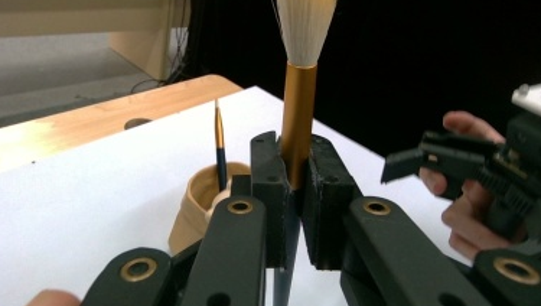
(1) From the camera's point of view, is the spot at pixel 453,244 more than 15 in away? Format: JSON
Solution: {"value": false}
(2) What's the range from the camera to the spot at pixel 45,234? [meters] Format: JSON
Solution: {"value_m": 0.259}
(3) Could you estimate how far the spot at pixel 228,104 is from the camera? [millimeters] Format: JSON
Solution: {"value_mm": 529}
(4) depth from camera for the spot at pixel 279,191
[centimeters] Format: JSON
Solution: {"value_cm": 8.1}
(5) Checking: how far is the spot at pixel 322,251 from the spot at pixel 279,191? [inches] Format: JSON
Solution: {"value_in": 0.8}
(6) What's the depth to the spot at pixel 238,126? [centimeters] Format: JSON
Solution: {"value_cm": 48.2}
